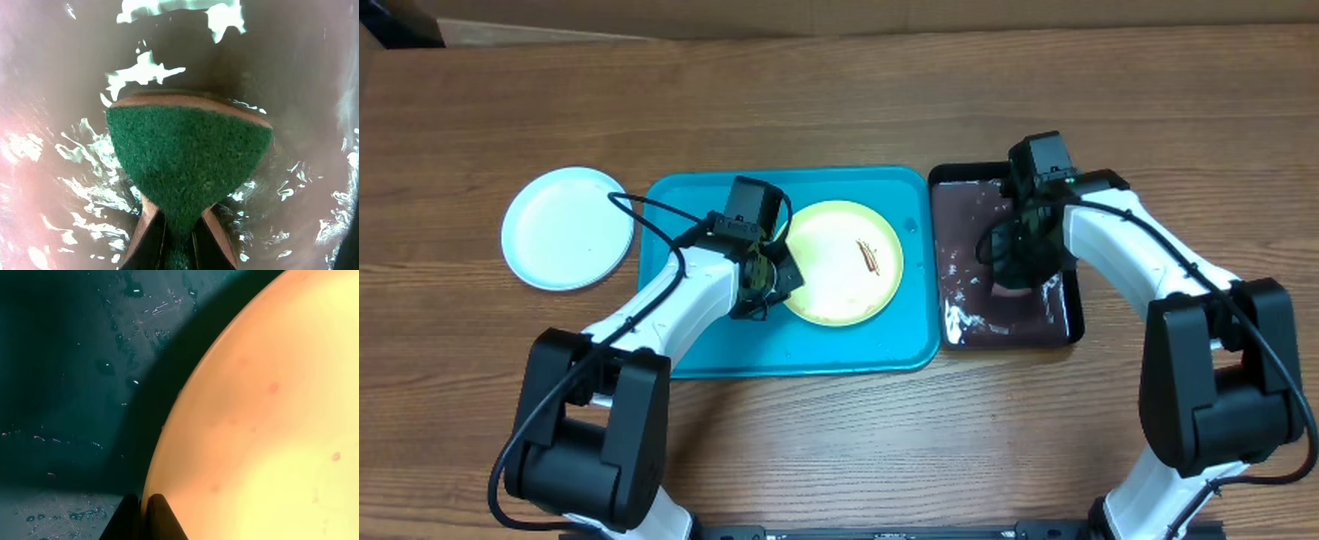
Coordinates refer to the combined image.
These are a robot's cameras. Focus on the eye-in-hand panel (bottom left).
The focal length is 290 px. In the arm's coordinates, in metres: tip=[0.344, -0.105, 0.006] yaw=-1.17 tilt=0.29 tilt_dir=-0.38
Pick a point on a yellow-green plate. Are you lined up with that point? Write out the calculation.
Yellow-green plate: at (301, 405)
Where the gripper would land: (136, 493)
Gap right in the picture ≈ 0.070 m
Gap up in the picture ≈ 0.029 m
Picture right, in the arm's axes = (cos(yaw), sin(yaw)) = (cos(-1.17), sin(-1.17)) = (0.390, -0.921)
Picture up, in the arm's axes = (-sin(yaw), cos(yaw)) = (0.921, 0.390)
Move = gap right × picture right + gap up × picture up = 0.070 × (0.390, -0.921) + 0.029 × (0.921, 0.390) = (0.054, -0.053) m
Goal = tip + move = (0.344, -0.105) + (0.054, -0.053) = (0.398, -0.158) m
Length of the move = √(0.054² + (-0.053)²) = 0.076 m
Lined up (within 0.02 m)? 0.076 ≥ 0.02, so no
